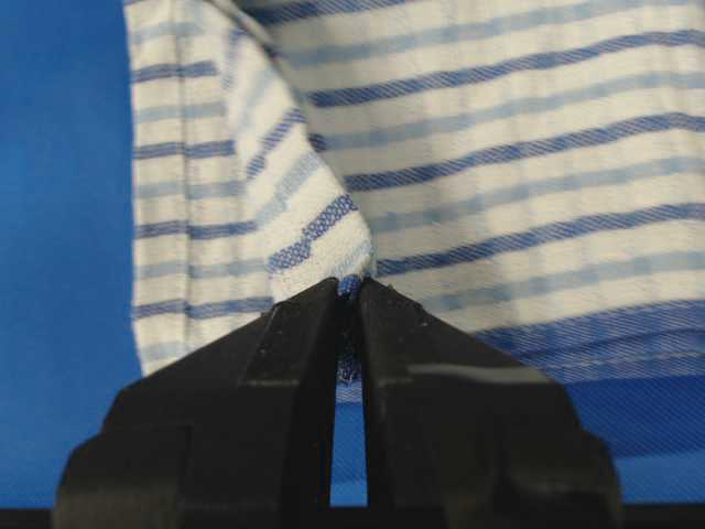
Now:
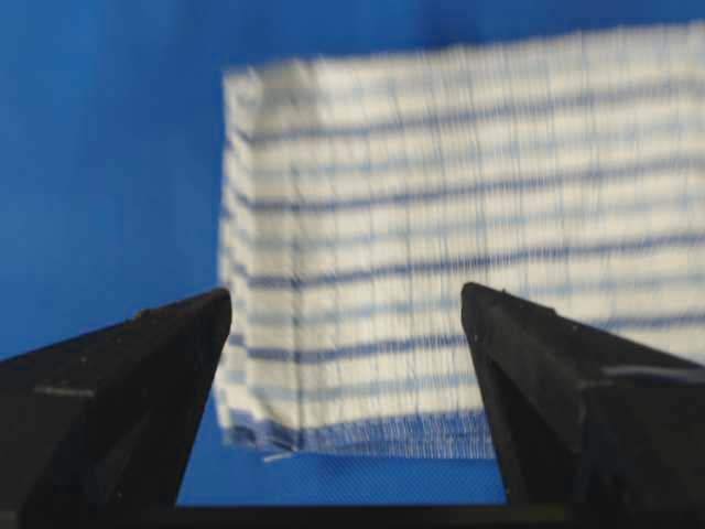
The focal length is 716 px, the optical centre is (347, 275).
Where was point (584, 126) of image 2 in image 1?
[532, 2]
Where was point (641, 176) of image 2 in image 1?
[600, 54]
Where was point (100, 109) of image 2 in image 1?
out of view
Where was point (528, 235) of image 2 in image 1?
[476, 133]
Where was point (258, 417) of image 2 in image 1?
hidden
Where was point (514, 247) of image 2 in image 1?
[462, 148]
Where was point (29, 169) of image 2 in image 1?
out of view
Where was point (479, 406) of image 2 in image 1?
hidden
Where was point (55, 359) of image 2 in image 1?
on the gripper
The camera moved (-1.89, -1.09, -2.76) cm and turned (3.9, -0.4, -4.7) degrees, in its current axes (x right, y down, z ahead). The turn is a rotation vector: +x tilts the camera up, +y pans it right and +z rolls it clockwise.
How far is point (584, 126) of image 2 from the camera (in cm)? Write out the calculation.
Same point in image 1: (532, 2)
Lens distortion: small
Without the rotation = (532, 2) rotated by (-3.9, 0.4, 4.7) degrees = (552, 72)
Disparity in y = 72 - 126 = -54 px
Pixels from centre = 72 - 275 = -203 px
Depth = (focal length × move down - pixels from centre × move ahead) / disparity = (716 × (-1.09) - (-203) × (-2.76)) / (-54) = (-780.44 - 560.28) / (-54) = -1340.72 / (-54) = 24.8 cm
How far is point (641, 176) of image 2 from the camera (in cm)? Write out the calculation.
Same point in image 1: (600, 54)
Lens distortion: small
Without the rotation = (600, 54) rotated by (-3.9, 0.4, 4.7) degrees = (616, 127)
Disparity in y = 127 - 176 = -49 px
Pixels from centre = 127 - 275 = -148 px
Depth = (focal length × move down - pixels from centre × move ahead) / disparity = (716 × (-1.09) - (-148) × (-2.76)) / (-49) = (-780.44 - 408.48) / (-49) = -1188.92 / (-49) = 24.3 cm
